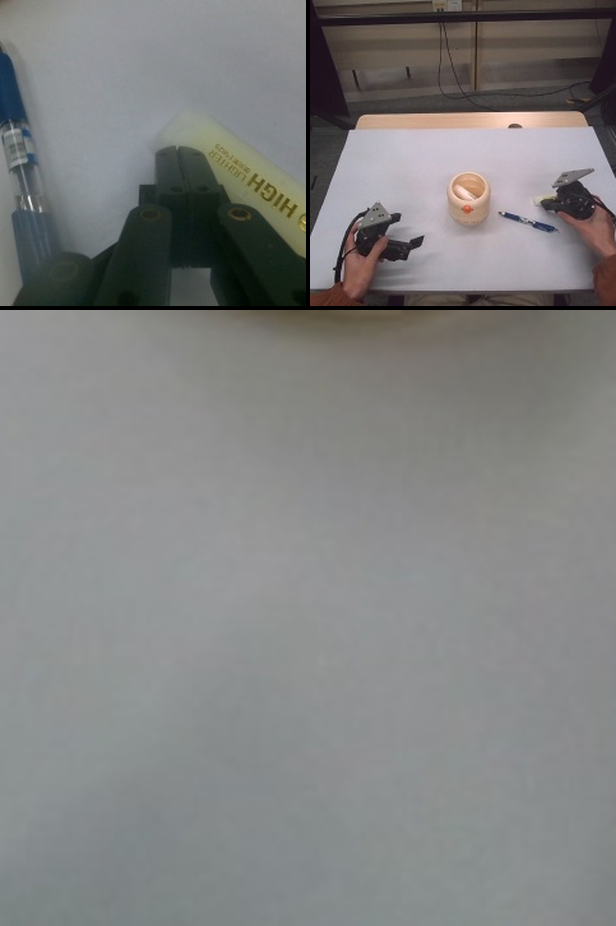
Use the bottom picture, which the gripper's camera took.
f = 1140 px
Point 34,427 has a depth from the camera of 6.6 in.
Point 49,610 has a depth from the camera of 5.9 in.
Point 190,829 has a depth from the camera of 5.5 in.
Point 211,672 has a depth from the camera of 6.0 in.
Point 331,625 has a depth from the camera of 6.5 in.
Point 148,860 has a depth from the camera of 5.4 in.
